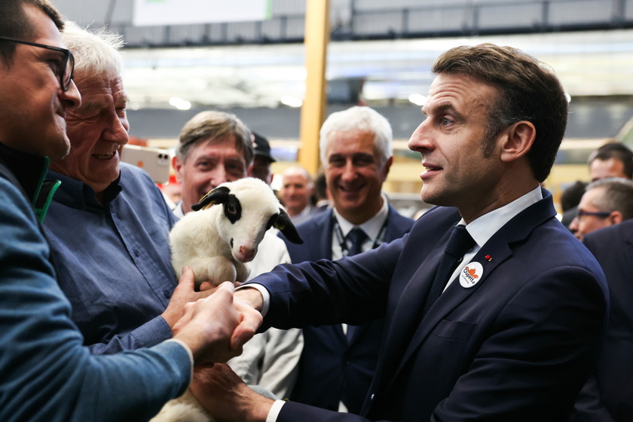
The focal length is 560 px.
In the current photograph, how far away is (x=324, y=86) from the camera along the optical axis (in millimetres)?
5949

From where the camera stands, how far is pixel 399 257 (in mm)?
2242

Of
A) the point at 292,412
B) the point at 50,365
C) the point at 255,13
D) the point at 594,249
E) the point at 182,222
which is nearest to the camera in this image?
the point at 50,365

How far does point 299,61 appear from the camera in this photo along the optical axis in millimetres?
6641

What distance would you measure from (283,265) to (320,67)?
4.15 m

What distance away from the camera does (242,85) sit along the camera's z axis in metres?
7.12

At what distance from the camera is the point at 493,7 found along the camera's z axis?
6.37 meters

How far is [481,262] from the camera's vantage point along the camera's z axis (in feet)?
6.09

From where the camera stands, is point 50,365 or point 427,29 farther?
point 427,29

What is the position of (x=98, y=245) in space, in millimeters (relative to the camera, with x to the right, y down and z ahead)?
(-688, 108, 1781)

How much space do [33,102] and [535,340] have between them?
1.44 metres

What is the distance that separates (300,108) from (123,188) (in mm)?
4386

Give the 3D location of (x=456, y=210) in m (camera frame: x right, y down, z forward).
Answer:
(0.56, 0.00, 2.27)

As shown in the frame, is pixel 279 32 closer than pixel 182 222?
No

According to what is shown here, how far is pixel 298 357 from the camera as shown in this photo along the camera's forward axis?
2756 millimetres

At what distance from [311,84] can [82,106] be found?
424 centimetres

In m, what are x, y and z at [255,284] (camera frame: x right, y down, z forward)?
(-0.21, 0.25, 1.94)

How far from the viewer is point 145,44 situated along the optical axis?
21.0 feet

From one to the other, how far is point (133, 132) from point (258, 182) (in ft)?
17.3

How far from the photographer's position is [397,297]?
2096mm

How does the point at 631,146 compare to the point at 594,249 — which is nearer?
the point at 594,249

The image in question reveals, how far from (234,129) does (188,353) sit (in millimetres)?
1992

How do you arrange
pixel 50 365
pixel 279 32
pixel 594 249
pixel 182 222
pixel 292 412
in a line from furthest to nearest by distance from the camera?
1. pixel 279 32
2. pixel 594 249
3. pixel 182 222
4. pixel 292 412
5. pixel 50 365
